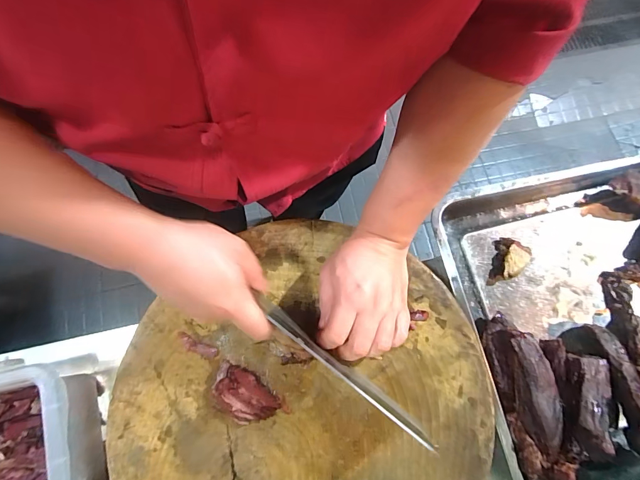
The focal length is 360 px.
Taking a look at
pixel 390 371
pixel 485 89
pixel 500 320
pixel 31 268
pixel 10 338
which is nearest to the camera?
pixel 485 89

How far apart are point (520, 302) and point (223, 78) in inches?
18.83

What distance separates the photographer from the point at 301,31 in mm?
202

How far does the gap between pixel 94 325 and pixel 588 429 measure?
4.709 feet

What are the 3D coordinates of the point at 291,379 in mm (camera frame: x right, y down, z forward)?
(-32, 158, 412)

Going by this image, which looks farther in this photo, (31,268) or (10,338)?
(31,268)

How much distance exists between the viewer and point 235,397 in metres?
0.386

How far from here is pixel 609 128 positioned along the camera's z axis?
1.514 metres

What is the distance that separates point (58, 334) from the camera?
4.216 feet

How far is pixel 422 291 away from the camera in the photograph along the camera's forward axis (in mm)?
416

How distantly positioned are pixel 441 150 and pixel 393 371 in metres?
0.249

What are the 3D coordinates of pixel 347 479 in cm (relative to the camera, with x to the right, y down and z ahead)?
(3.0, 25.4, 38.6)

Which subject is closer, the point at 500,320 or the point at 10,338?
the point at 500,320

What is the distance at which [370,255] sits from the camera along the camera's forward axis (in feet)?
1.226

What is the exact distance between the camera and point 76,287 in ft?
4.565

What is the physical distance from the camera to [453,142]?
30.7 centimetres

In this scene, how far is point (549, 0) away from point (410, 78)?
99 mm

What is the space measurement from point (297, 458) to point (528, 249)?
40.8 centimetres

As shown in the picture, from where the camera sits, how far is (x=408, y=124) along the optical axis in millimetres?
329

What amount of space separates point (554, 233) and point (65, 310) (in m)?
1.530

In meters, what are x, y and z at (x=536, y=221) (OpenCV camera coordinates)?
(0.325, -0.029, 0.525)

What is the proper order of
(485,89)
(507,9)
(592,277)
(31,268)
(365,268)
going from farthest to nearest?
(31,268) → (592,277) → (365,268) → (485,89) → (507,9)

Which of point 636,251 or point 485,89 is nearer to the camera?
point 485,89
